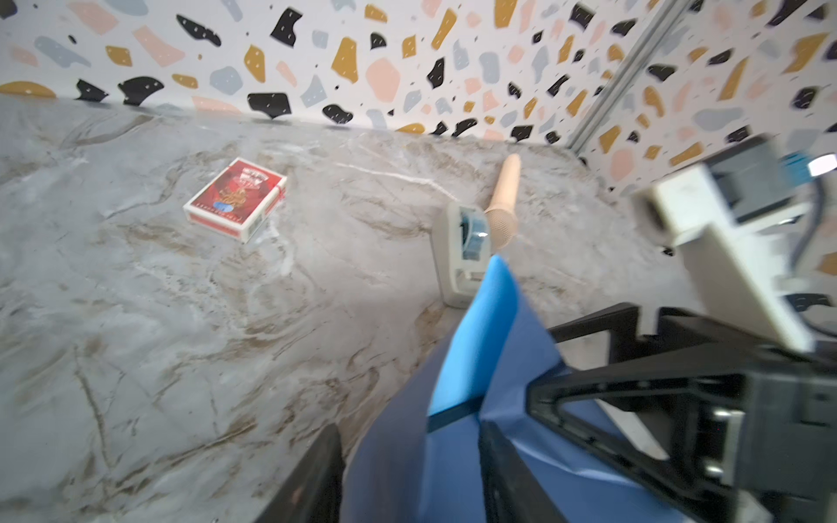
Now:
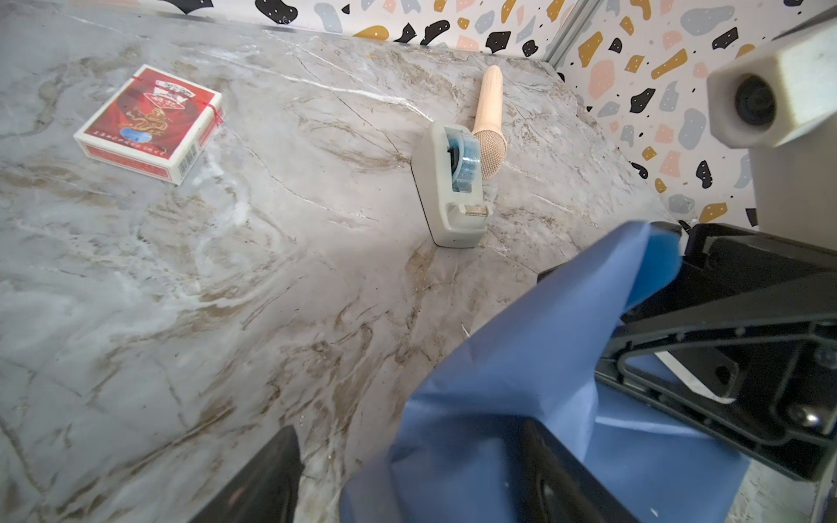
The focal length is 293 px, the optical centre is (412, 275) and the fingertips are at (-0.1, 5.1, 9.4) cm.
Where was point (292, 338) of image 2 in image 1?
[311, 372]
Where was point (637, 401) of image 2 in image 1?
[578, 446]
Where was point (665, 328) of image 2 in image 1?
[589, 379]
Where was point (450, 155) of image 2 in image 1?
[462, 229]
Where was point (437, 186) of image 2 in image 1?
[449, 254]
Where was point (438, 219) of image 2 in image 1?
[448, 282]
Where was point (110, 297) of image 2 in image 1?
[183, 324]
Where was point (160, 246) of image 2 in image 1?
[224, 287]
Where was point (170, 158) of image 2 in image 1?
[243, 224]
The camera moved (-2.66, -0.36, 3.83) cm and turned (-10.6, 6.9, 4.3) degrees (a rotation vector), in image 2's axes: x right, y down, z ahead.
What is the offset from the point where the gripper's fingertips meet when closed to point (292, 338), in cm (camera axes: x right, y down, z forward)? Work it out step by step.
Same point in image 1: (311, 372)
Lens distortion: small, but non-square pixels can throw off triangulation
Depth by eye ~ 20.8 cm
Right of the camera ~ -8.5 cm
Down from the camera ~ 4.1 cm
From the fingertips = (right, down, depth) - fingertips = (-8.5, 4.1, 20.8) - (-0.1, 5.1, 9.4) = (-8.4, -1.0, 11.4) cm
Between the fingers? no
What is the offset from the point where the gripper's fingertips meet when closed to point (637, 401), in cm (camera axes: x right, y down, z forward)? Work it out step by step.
Same point in image 1: (578, 446)
Lens distortion: small
Without the rotation = (578, 446) rotated by (10.6, -6.9, -4.3) degrees = (532, 363)
Parallax in x = 532 - 637 = -105 px
Pixels from centre = 532 - 412 = 120 px
Depth = (focal length * move right - pixels from centre * move ahead) / parallax = (293 * (-2.66) - 120 * 3.83) / (-105) = (-779.38 - 459.6) / (-105) = -1238.98 / (-105) = 11.8 cm
Right of the camera ~ 9.1 cm
Down from the camera ~ 4.7 cm
From the fingertips = (right, down, depth) - fingertips = (9.1, 4.7, 11.8) - (-0.1, 5.1, 9.4) = (9.2, -0.4, 2.4) cm
Between the fingers? no
